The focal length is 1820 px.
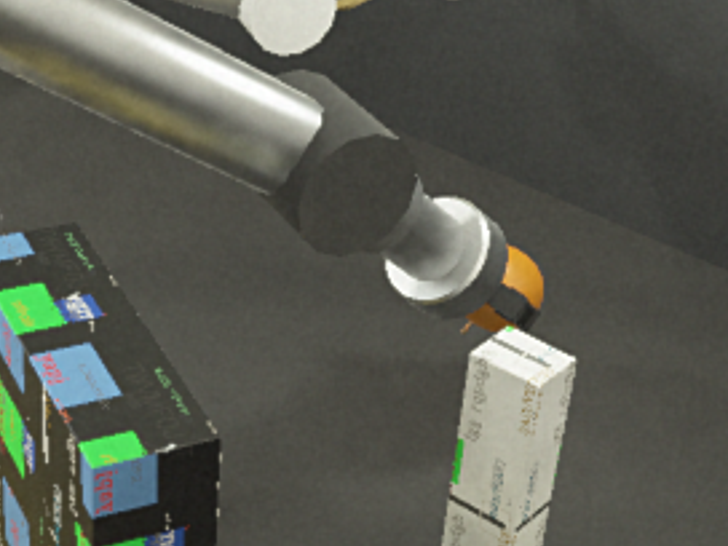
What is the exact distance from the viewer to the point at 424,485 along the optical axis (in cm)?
122.9

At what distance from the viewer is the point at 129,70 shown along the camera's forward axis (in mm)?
954

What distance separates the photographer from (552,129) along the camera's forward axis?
153.6 centimetres

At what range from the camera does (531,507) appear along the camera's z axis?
103.2cm
